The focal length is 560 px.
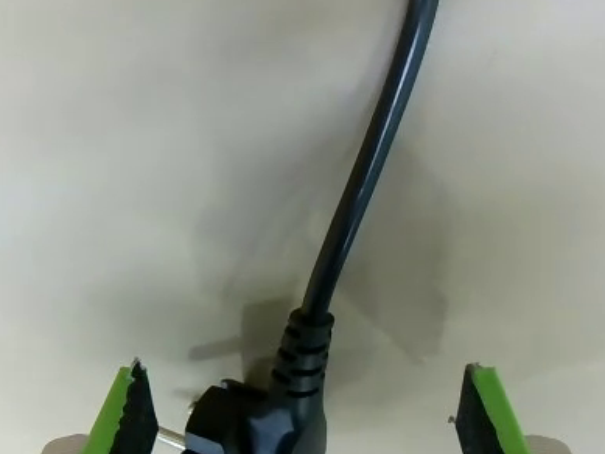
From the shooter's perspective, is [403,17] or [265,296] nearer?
[403,17]

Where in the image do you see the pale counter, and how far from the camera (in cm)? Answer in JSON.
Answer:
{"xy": [19, 70], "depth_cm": 14.1}

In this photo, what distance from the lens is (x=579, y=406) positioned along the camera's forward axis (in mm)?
163

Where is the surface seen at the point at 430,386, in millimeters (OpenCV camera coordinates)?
(39, 49, 166)

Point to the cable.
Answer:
[383, 134]

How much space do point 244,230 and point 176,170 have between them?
0.081 ft

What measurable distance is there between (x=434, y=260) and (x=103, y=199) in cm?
9.4

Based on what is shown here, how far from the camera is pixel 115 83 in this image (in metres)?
0.139

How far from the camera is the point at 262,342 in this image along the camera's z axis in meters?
0.167

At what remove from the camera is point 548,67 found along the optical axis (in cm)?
12.2

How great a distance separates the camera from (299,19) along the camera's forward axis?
4.98 inches

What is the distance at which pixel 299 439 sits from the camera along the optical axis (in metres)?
0.146

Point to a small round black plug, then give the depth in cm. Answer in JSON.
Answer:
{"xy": [252, 440], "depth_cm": 14.7}

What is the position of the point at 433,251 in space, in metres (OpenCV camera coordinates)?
(0.035, 0.006, 0.147)

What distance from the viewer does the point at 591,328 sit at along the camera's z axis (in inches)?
5.90

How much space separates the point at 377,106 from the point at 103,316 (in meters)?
0.109

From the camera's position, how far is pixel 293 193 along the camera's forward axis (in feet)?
0.477

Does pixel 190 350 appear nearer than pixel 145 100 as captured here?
No
